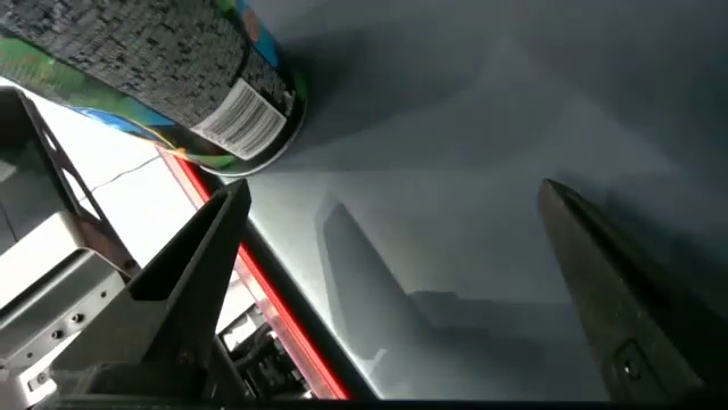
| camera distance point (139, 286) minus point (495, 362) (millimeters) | -45 |
